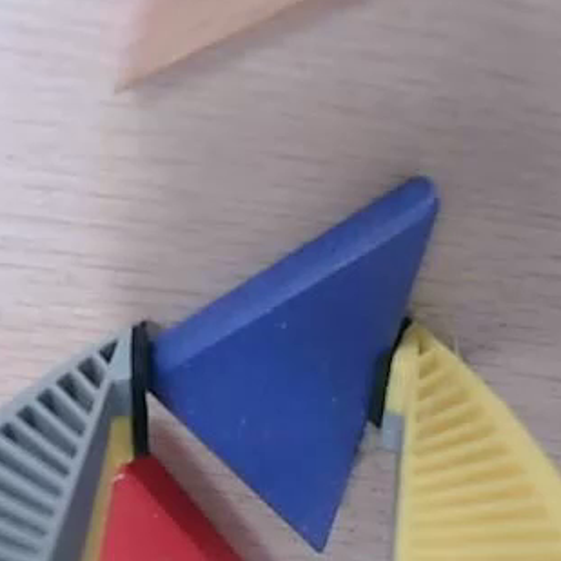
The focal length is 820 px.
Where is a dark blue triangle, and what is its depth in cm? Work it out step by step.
Position in the image: (271, 369)
Endpoints: (205, 307), (381, 367)
Apparent size = sqrt((381 - 205)^2 + (367 - 307)^2) = 186 px
Real size ≈ 2.5 cm
Depth = focal length * real size / apparent size = 820 * 2.5 / 186 = 11.0 cm
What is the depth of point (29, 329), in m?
0.112
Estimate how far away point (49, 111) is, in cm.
9.5
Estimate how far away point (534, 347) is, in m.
0.111
